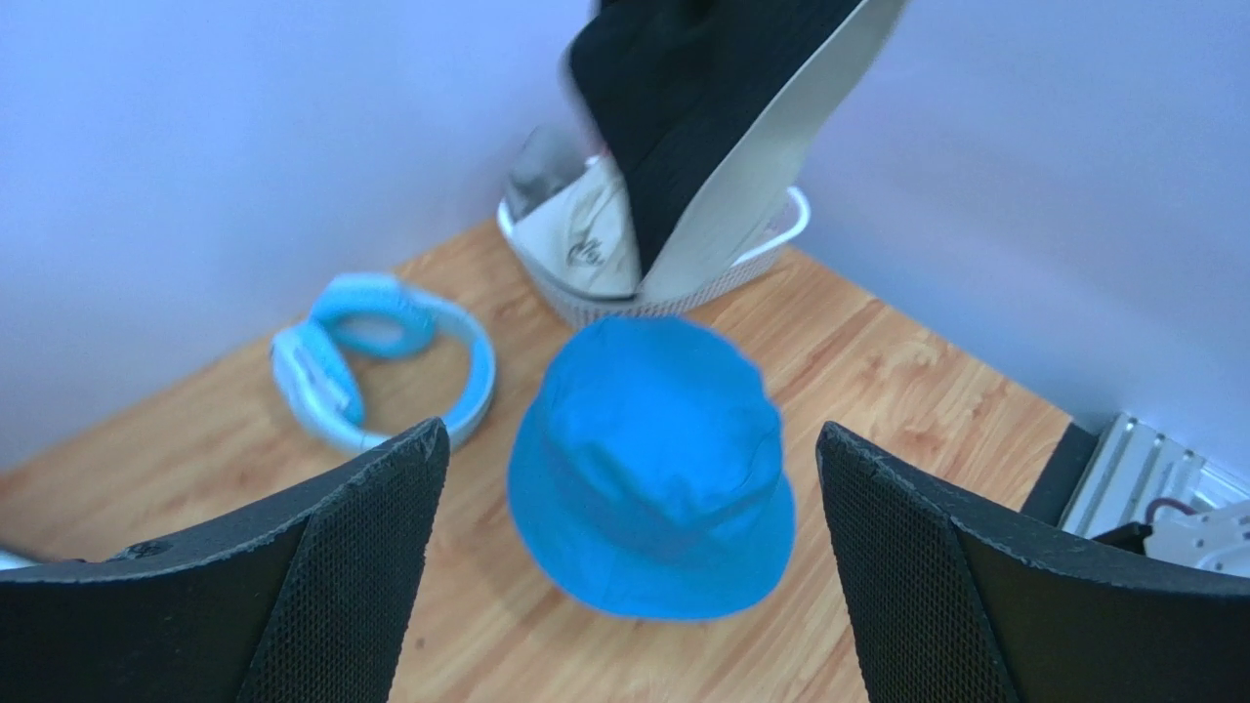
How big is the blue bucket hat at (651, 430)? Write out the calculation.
True size ≈ 21.6 cm
Endpoints: (651, 318), (651, 618)
Size in pixels = 618 - 318 = 300 px
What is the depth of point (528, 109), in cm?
79.4
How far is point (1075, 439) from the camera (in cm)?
70.8
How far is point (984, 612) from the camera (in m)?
0.079
